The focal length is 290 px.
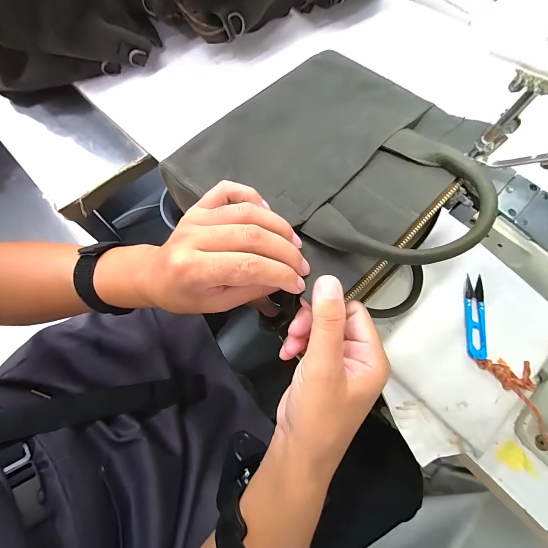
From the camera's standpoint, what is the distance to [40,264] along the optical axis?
275 mm

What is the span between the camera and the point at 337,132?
27.0 centimetres

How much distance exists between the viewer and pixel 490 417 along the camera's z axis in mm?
301

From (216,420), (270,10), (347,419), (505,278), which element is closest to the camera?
(347,419)

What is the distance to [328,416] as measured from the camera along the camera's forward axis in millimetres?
183

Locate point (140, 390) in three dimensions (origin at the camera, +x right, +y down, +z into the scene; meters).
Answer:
(-0.170, 0.149, 0.366)

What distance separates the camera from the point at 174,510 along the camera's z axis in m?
0.34

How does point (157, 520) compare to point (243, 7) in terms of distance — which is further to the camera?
point (243, 7)

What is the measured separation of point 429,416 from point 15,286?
1.479ft

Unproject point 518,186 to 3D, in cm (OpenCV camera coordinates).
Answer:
(20.0, -7.2, 23.6)

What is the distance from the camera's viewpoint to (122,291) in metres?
0.26

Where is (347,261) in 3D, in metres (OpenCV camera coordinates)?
(0.059, -0.010, 0.230)

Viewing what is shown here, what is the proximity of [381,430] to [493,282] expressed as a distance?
0.36 meters

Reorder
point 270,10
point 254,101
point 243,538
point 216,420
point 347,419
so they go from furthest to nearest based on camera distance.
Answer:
point 270,10 > point 216,420 > point 254,101 > point 243,538 > point 347,419

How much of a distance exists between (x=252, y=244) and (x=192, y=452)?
33.3cm

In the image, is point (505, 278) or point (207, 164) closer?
point (207, 164)

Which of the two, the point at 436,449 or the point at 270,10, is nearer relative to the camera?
the point at 436,449

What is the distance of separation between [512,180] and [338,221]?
149 mm

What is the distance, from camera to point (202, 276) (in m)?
0.19

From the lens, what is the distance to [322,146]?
0.27 meters

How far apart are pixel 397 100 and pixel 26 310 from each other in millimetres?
427

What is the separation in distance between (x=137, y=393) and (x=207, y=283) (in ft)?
0.84

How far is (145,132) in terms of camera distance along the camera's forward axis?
0.55 metres
